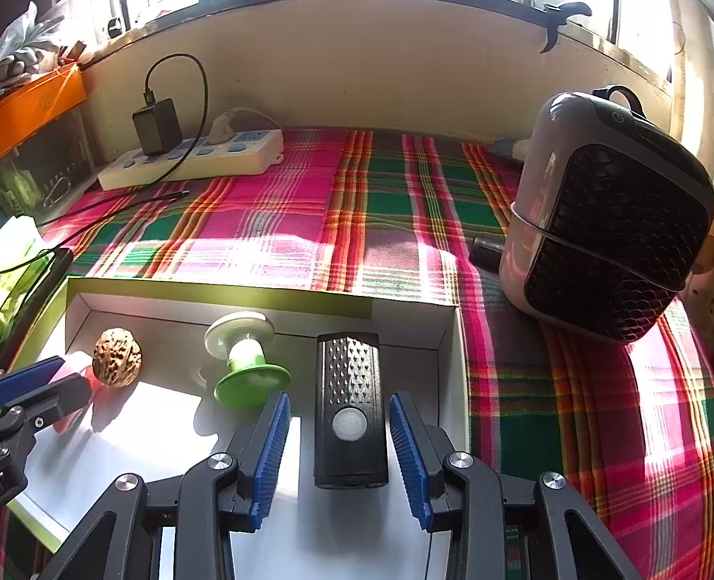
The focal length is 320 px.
Operator: Straight-line distance, point [549, 304] to the plaid cloth at [287, 215]?
Robot: roughly 0.195 meters
Operator: Compared with point [568, 294], is the plaid cloth at [287, 215] closer to the camera? Return a boolean.
Robot: False
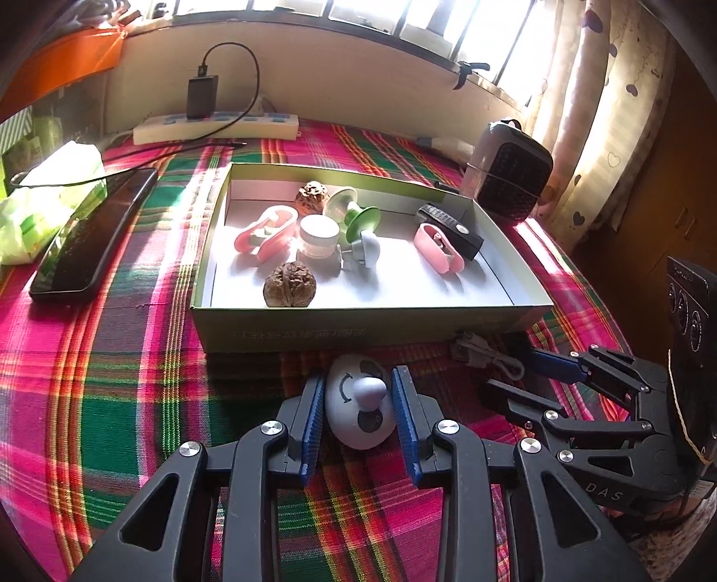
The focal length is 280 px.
Operator: Straight-line distance, the small jar at [318, 235] to point [317, 201]?
Robot: roughly 0.038 meters
Operator: Compared with the small jar at [318, 235], is the black remote at [451, 226] closer to the camera? Return a boolean.
Robot: False
